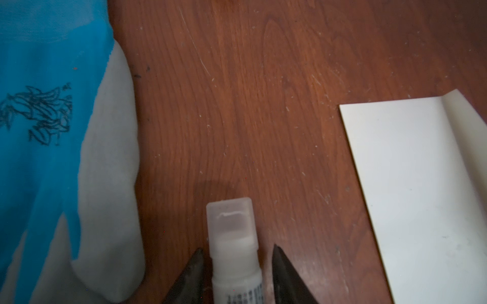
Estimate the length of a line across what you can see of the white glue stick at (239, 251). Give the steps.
Real size ≈ 2.4 cm
Edges: (210, 253), (257, 250)
Apparent size = √((257 - 210)² + (253 - 250)²) = 47 px
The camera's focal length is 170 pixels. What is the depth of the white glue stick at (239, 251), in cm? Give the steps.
Depth = focal length · real size / apparent size = 170 · 2.4 / 47 = 8.7 cm
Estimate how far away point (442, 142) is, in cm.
14.9
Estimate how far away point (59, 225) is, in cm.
7.4
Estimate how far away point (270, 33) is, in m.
0.144
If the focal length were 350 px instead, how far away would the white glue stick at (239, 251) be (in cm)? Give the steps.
Depth = focal length · real size / apparent size = 350 · 2.4 / 47 = 17.9 cm
